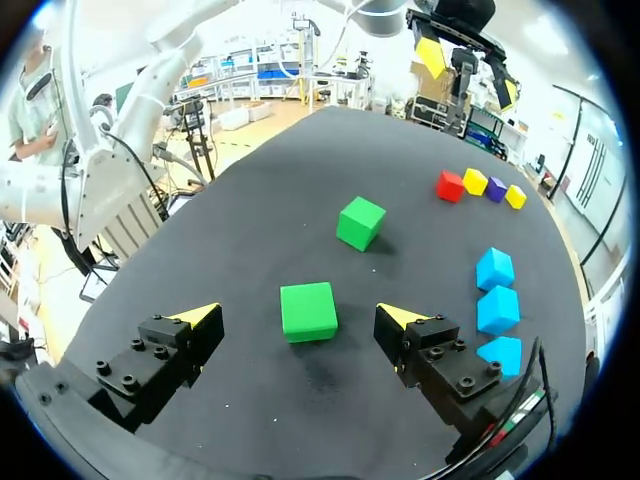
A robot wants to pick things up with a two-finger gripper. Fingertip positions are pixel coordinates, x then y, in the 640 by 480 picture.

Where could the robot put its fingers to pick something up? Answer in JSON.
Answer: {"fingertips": [[336, 217], [384, 244]]}

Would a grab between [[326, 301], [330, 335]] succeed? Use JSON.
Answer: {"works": false, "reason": "too_narrow"}

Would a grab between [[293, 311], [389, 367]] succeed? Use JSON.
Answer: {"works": false, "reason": "finger_hits_object"}

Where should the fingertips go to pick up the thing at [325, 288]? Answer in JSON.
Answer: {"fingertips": [[268, 322], [347, 316]]}

